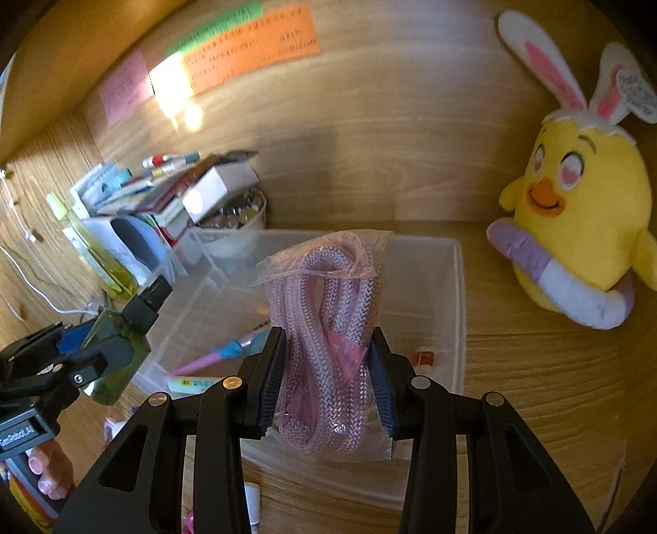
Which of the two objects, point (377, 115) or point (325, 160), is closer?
point (377, 115)

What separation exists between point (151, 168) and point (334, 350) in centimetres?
39.5

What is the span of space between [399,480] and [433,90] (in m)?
0.326

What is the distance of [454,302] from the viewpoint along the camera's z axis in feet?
0.429

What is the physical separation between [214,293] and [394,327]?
0.201 m

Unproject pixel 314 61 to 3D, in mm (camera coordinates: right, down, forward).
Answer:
(-9, -213, 190)

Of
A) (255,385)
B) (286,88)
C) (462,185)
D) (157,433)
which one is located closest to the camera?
(157,433)

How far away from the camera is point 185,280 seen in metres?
0.244

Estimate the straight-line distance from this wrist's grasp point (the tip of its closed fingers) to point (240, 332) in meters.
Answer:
0.136

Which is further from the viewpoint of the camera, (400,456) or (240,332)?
(240,332)

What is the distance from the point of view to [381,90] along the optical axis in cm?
20.0

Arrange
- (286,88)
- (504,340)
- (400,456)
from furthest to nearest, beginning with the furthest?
(286,88) > (504,340) > (400,456)

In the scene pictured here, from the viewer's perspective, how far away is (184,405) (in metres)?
0.069

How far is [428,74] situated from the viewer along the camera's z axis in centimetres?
17.2

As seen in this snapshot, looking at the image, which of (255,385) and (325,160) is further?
(325,160)

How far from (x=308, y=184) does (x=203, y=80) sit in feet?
0.652

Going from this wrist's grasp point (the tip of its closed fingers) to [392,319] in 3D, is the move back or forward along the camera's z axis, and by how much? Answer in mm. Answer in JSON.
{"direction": "forward", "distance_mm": 82}

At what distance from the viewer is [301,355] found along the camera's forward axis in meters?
0.107

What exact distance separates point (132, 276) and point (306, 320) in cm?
37.1

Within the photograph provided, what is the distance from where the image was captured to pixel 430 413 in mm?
61

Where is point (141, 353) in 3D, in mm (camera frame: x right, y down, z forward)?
(-107, 48, 116)

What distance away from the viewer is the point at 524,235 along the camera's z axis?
0.143m

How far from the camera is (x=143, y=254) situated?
0.277 meters

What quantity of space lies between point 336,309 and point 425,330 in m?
0.121

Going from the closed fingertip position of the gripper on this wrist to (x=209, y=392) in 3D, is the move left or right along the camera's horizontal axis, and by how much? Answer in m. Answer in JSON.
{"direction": "left", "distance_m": 0.038}

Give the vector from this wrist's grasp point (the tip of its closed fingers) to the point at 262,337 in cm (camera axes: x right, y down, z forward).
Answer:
(-5.1, 1.6, 6.9)

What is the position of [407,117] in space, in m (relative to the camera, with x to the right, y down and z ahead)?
(0.085, -0.158, 0.214)
